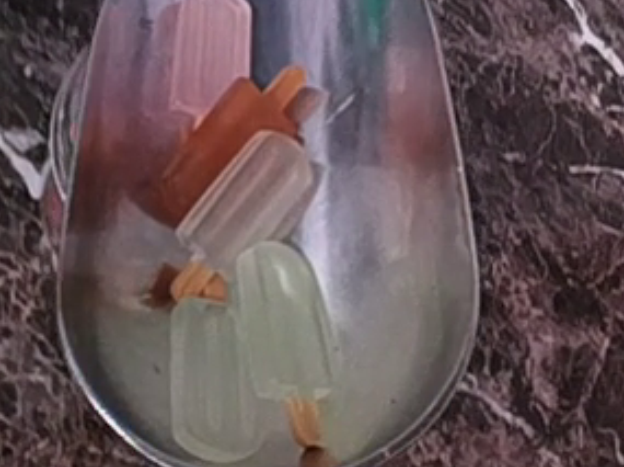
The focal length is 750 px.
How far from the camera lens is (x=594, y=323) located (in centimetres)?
31.7

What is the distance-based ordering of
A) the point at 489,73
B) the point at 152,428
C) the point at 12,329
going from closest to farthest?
the point at 152,428
the point at 12,329
the point at 489,73

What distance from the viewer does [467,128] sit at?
0.311 metres

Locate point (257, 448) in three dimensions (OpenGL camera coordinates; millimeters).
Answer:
(-7, -27, -93)

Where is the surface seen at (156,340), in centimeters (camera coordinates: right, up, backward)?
(-2.0, -1.4, -9.7)

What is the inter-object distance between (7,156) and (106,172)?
0.471ft

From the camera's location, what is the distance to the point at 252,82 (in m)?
0.111

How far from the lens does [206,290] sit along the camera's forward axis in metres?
0.101

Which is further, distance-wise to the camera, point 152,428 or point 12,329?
point 12,329

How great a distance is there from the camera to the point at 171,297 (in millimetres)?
100

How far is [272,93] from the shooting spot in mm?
110

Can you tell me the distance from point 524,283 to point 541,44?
119 mm

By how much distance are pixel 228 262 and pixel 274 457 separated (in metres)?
0.027

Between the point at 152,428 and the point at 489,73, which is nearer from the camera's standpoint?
the point at 152,428

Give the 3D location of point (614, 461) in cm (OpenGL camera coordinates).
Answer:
(13.3, -10.3, -30.6)

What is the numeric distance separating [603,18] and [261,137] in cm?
32.4

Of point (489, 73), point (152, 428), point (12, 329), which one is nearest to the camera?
point (152, 428)

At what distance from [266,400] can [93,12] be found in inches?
7.85

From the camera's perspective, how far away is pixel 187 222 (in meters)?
0.103

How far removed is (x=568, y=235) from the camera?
321mm

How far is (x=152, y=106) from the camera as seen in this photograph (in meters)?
0.108

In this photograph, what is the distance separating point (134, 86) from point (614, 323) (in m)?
0.277
